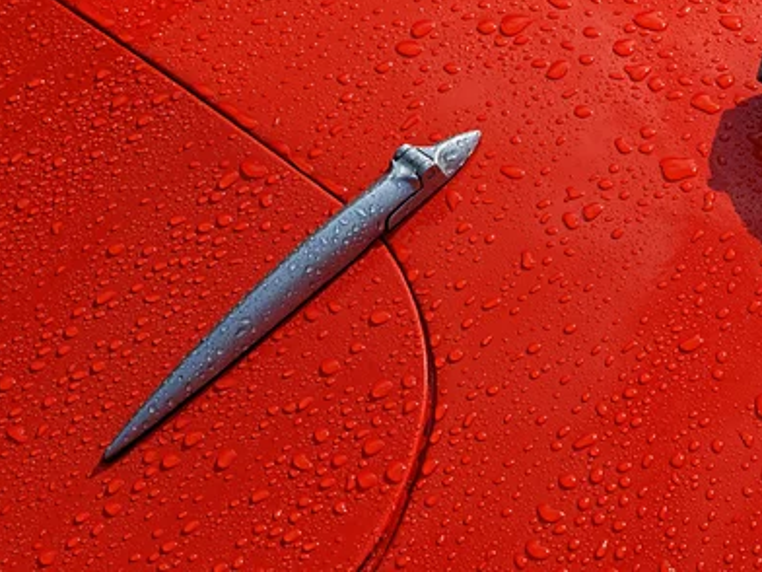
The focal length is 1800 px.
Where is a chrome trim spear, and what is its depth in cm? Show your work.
Location: (306, 275)
Opposite edges: (103, 454), (477, 131)
Apparent size = √((477 - 103)² + (454 - 131)²) = 494 px
Real size ≈ 16.4 cm
Depth = focal length · real size / apparent size = 1800 · 16.4 / 494 = 59.8 cm
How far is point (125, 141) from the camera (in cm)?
64.5
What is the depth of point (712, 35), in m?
0.663
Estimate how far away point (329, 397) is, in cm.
58.1
